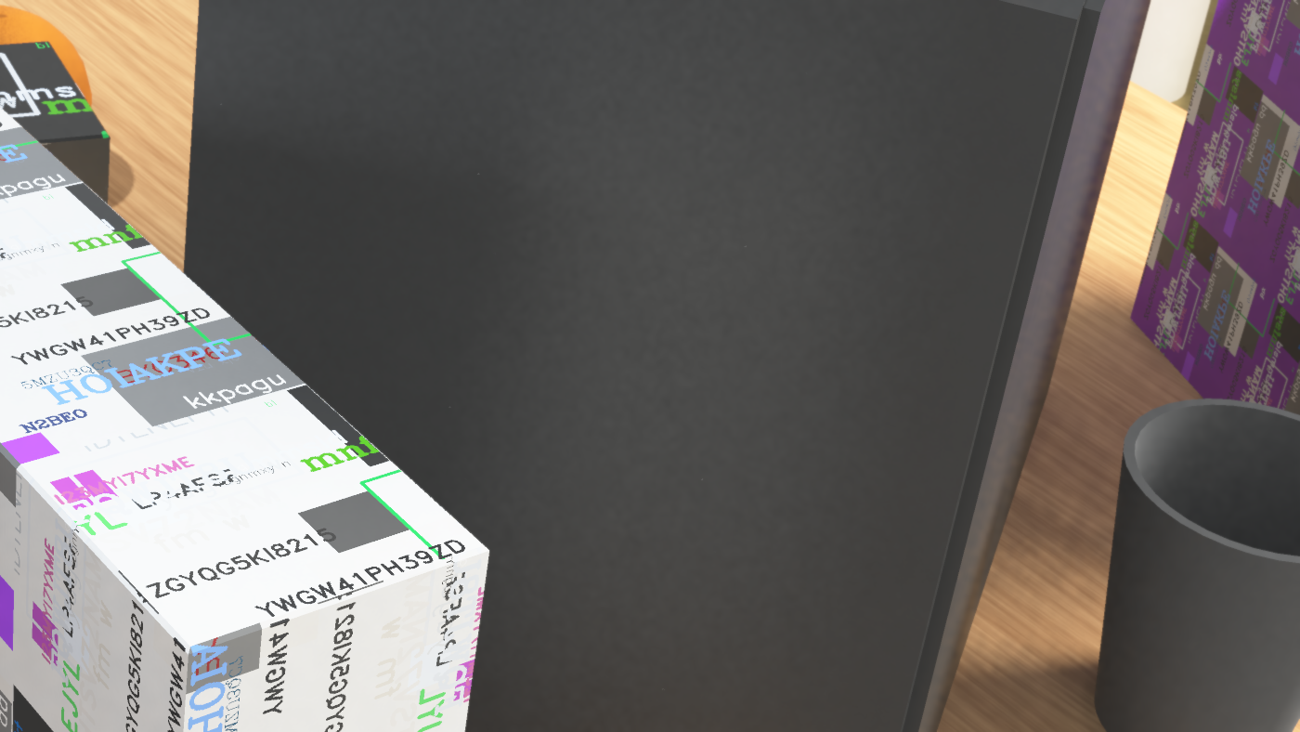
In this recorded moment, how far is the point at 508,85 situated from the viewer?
530mm

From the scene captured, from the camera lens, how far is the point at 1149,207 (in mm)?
995

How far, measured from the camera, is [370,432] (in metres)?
0.581

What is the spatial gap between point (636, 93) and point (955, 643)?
20.6 cm

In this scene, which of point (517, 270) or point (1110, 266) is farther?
point (1110, 266)

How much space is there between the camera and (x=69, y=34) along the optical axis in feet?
3.243

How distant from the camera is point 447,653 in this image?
1.513ft

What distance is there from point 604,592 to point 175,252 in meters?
0.329

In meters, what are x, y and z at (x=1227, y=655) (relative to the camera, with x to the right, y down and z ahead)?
(0.149, 0.074, 0.678)

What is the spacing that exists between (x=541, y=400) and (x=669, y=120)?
0.245 feet

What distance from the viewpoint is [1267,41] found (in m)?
0.831

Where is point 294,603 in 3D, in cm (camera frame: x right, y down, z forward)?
(-5.8, 3.9, 43.3)

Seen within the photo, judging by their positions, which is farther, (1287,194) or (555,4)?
(1287,194)

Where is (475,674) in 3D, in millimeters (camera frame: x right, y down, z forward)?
(-40, 71, 605)

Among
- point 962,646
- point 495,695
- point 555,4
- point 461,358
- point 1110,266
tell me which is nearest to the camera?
point 555,4

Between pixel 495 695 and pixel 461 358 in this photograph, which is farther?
pixel 495 695

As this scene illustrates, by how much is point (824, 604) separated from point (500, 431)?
7.9 cm

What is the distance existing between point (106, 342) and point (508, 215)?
0.306ft

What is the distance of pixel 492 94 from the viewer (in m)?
0.532

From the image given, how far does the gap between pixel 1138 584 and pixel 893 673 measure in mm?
137

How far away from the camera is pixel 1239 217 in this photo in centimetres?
85.2

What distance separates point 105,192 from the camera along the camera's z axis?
2.530 ft

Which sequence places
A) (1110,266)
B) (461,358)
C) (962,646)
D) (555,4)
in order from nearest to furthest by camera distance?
(555,4), (461,358), (962,646), (1110,266)
